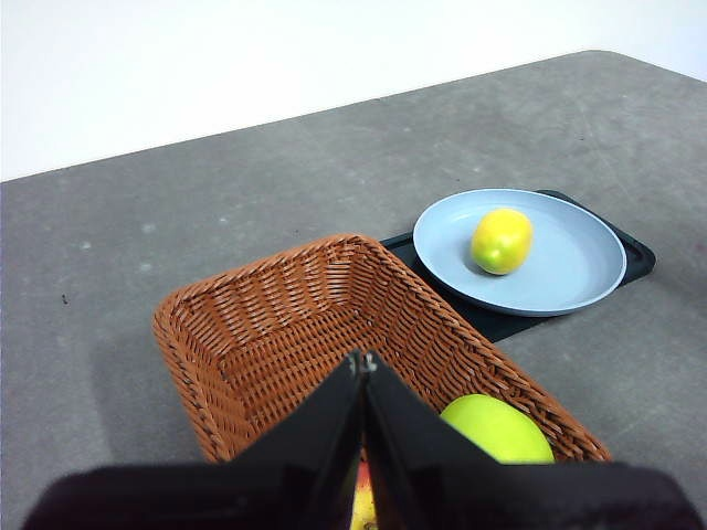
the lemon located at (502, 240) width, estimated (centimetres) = 5.3
